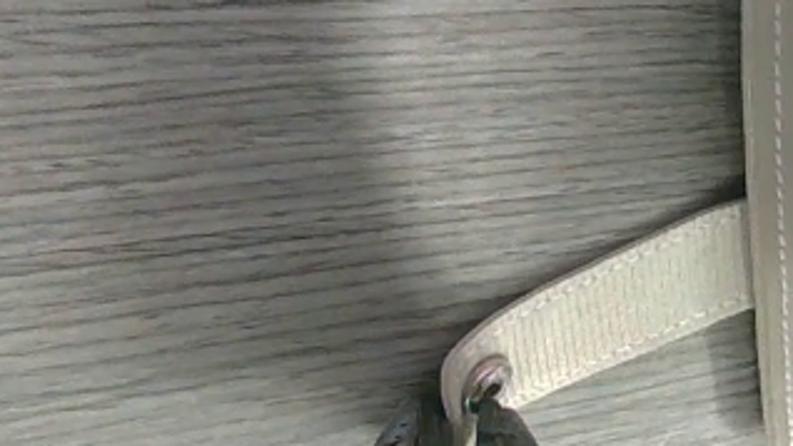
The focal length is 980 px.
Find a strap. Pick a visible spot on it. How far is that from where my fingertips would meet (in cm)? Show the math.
Where the fingertips would meet: at (456, 424), depth ~ 14.9 cm
Strap: at (639, 302), depth ~ 15.6 cm
Ahead = object depth - fingertip depth = 15.6 - 14.9 = 0.7 cm
Right of the fingertips ~ 2.9 cm
Down from the fingertips ~ -1.8 cm
Distance = sqrt(ahead**2 + right**2 + down**2) = sqrt(0.7**2 + 2.9**2 + (-1.8)**2) = 3.5 cm
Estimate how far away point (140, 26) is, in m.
0.106
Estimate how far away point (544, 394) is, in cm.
15.9
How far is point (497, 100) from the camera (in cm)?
12.8
